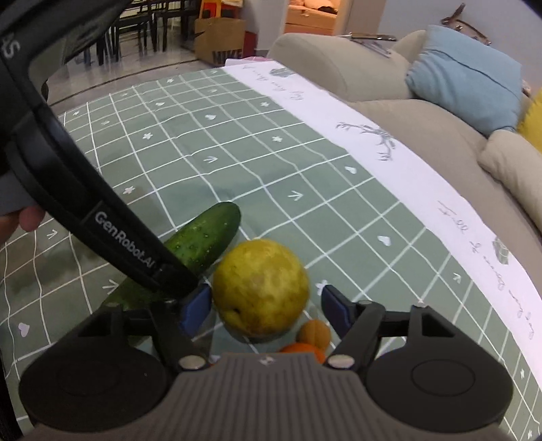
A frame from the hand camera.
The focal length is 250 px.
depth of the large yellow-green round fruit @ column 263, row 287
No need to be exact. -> 12 centimeters
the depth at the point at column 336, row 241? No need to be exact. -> 23 centimeters
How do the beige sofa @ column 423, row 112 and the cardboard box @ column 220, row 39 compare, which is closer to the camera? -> The beige sofa
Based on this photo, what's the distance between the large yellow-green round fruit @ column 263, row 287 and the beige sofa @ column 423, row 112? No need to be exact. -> 68 centimeters
